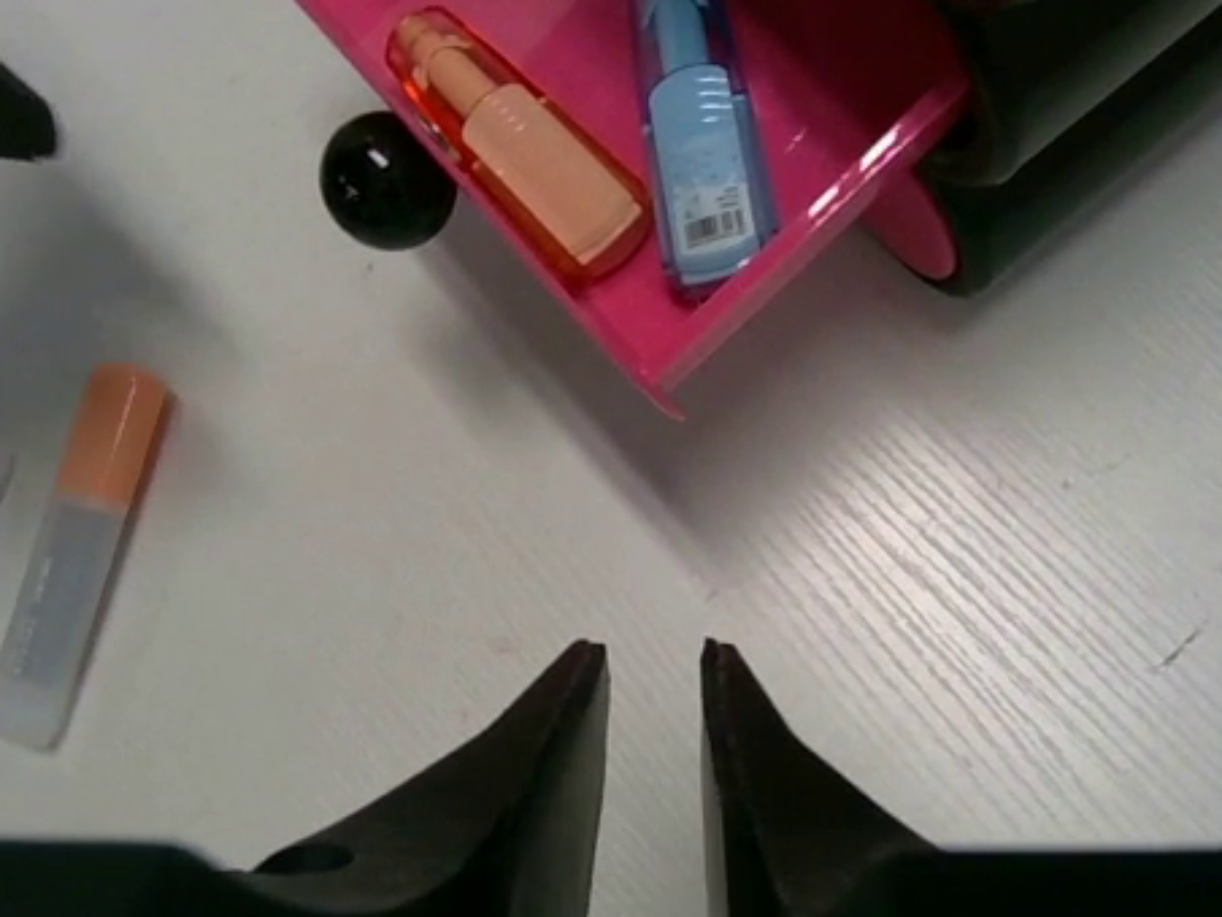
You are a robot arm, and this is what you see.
Question: Work out how long the orange marker located at x=123, y=407 is. Tell me briefly.
Answer: Maybe 12.0 cm.

Question: Straight-line distance, the black round knob located at x=387, y=190 to the orange marker located at x=123, y=407? Tell me briefly.
Answer: Best guess: 14.1 cm.

Question: Set the gripper width for the black round knob: how wide is it? Tell me briefly.
Answer: Close to 3.0 cm.

Question: what is distance of the black round knob to the camera
Tell me briefly.
Answer: Maybe 23.9 cm.

Question: What would you say the width of the orange marker located at x=123, y=407 is? Tell me briefly.
Answer: I'd estimate 2.4 cm.

